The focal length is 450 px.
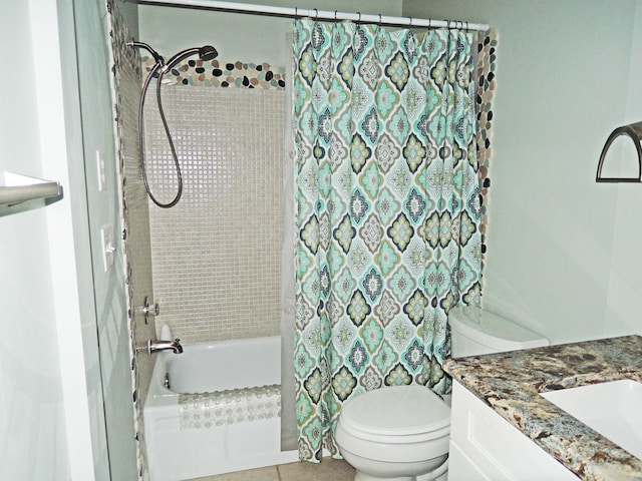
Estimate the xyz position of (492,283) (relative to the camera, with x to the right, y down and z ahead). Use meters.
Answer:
(0.79, 0.20, 2.10)

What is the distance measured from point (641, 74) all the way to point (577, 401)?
969 millimetres

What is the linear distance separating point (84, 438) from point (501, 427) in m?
0.92

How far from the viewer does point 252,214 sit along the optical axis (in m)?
2.76

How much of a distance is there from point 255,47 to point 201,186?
2.88 feet

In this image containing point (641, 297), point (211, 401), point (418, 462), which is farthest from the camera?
point (211, 401)

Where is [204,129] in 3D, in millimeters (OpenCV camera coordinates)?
(-674, -639, 2623)

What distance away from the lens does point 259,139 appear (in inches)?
107

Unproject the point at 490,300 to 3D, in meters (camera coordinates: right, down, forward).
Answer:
(0.79, 0.28, 2.12)

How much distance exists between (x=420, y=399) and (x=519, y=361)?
774 millimetres

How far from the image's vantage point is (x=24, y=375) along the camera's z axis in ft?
2.58

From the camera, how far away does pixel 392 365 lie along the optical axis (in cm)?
213

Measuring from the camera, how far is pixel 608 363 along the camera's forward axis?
1179 millimetres

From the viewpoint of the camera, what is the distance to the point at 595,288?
154 cm

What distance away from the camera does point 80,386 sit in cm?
98

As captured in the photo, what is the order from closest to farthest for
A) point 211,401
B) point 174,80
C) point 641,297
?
point 641,297 → point 211,401 → point 174,80

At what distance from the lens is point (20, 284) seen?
79 centimetres

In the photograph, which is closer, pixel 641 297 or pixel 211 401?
pixel 641 297

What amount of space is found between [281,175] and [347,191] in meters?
0.95

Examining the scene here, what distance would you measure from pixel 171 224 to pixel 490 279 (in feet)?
5.77

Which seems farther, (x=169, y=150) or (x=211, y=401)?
(x=169, y=150)

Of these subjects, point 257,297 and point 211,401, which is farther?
point 257,297

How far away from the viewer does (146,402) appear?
203 centimetres
